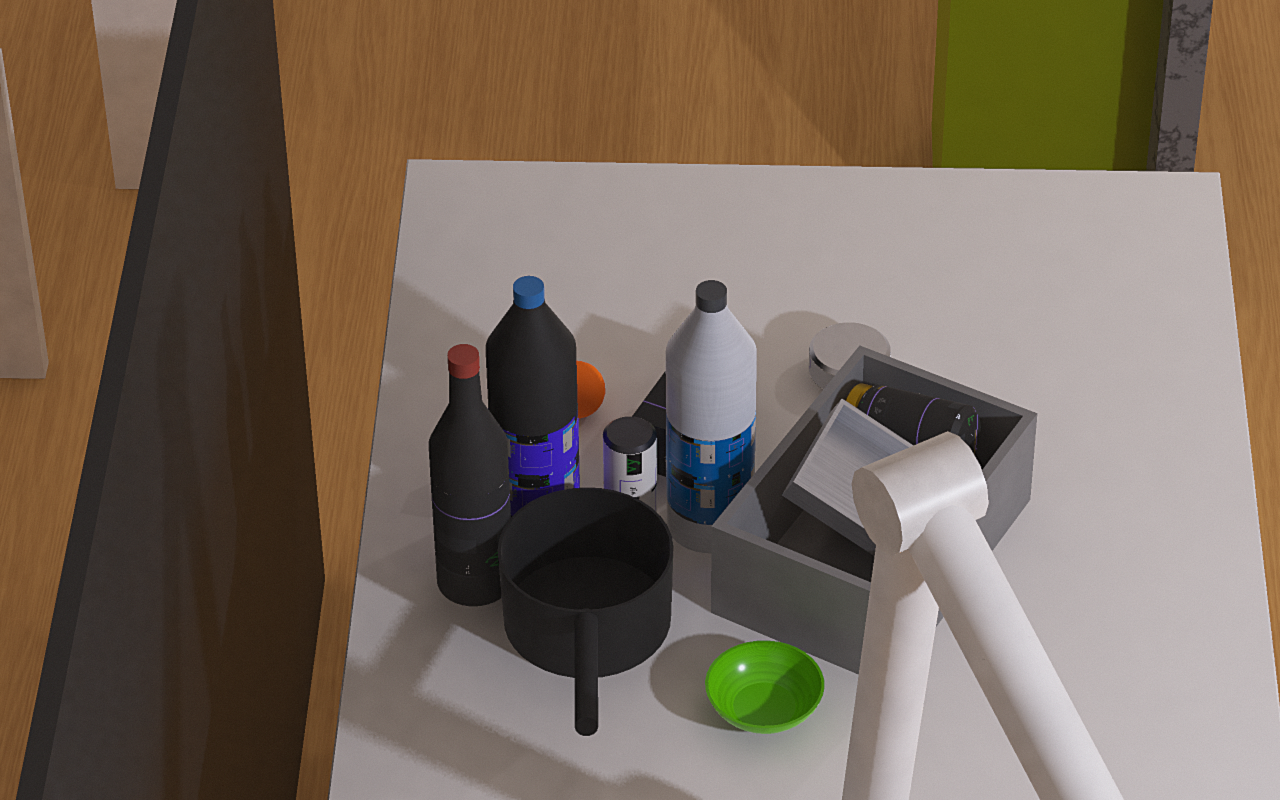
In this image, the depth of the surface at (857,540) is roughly 3.79 metres.
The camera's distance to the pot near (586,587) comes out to 3.88 metres.
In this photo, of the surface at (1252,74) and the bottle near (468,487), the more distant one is the surface at (1252,74).
